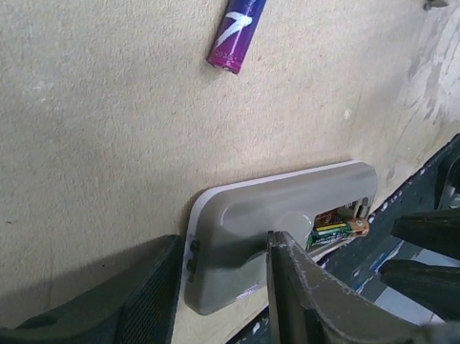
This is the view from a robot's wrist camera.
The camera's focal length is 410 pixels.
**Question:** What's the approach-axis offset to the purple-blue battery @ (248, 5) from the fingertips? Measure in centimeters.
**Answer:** about 3.8cm

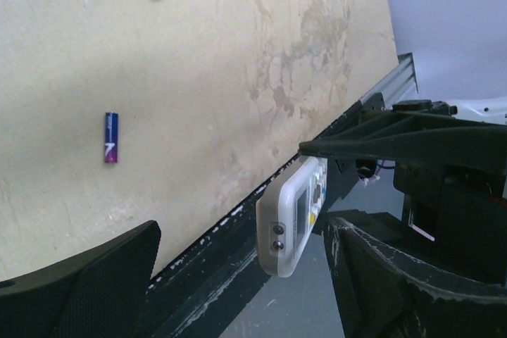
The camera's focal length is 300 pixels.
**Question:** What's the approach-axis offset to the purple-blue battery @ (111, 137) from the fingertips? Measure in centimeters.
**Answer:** about 11.1cm

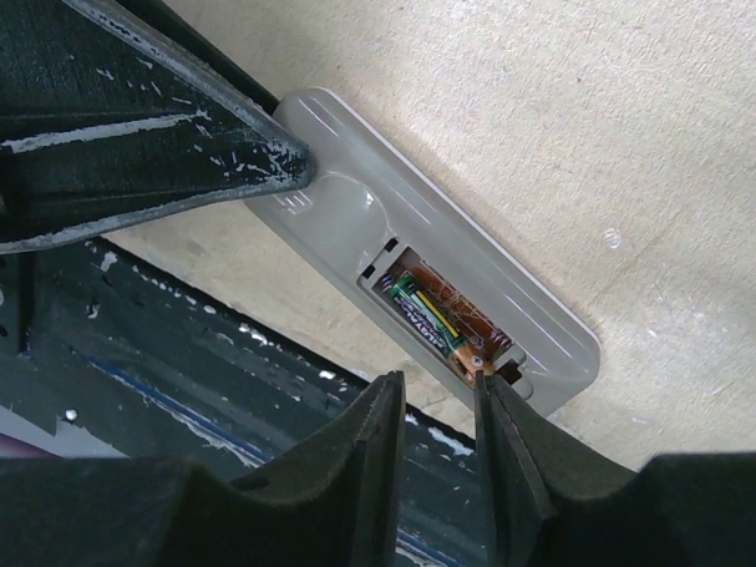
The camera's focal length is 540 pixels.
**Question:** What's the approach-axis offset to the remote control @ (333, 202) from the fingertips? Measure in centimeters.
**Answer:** about 5.8cm

